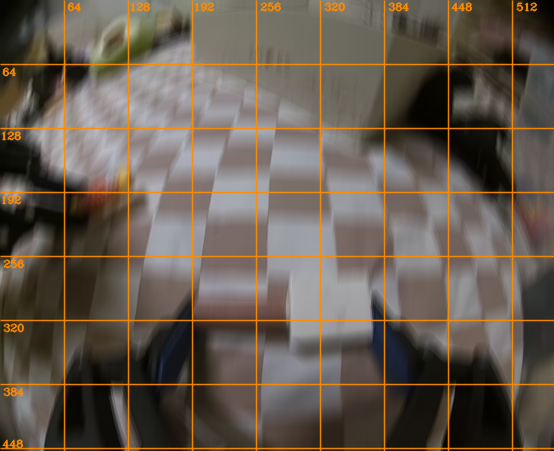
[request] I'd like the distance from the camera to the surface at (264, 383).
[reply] It's roughly 90 mm from the lens.
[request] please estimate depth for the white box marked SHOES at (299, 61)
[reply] Approximately 162 mm.
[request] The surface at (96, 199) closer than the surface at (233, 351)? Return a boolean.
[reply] False
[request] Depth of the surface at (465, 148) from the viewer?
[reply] About 167 mm.
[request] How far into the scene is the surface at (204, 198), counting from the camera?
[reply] Roughly 148 mm from the viewpoint.
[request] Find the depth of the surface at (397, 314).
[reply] Roughly 108 mm.
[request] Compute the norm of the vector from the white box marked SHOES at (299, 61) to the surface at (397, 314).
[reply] roughly 209 mm
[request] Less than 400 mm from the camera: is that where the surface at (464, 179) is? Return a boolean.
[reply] True
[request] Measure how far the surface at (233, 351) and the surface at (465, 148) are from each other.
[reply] 275 mm
